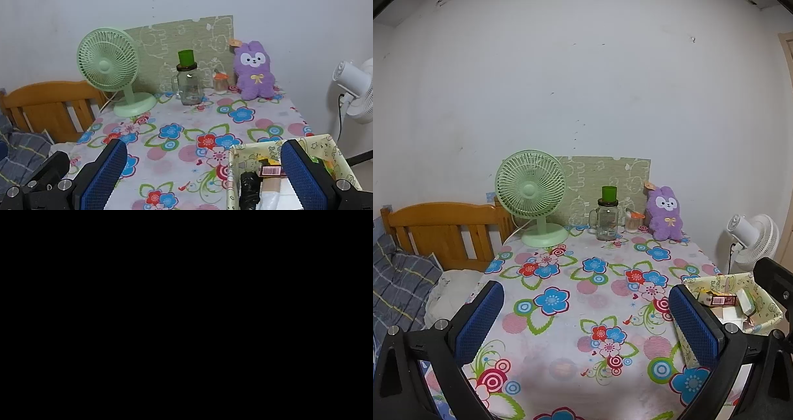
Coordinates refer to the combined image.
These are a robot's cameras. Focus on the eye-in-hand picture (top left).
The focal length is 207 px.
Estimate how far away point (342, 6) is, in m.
0.703
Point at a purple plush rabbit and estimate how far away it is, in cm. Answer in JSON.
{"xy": [253, 71], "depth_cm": 69.9}
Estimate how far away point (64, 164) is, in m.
0.123
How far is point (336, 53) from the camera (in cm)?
78.6
